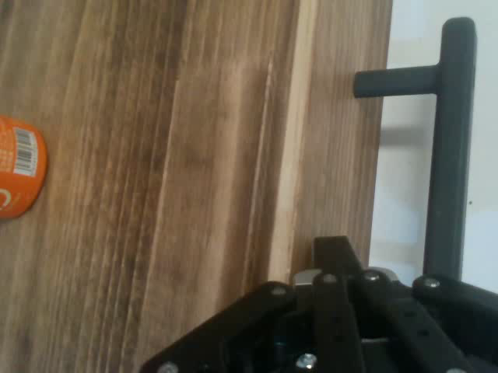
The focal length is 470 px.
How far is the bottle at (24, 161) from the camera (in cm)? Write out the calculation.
True size ≈ 4.7 cm
Edge pixels: (24, 123), (24, 213)
Size in pixels = 213 - 123 = 90 px
Depth = focal length * true size / size in pixels = 470 * 4.7 / 90 = 24.5 cm
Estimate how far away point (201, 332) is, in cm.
11.7
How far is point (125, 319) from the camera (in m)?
0.20
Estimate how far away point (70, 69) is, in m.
0.25
